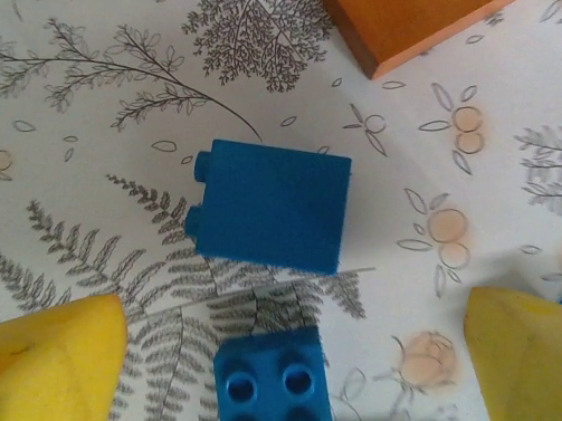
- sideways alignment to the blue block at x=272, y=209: left by 0.2 inches
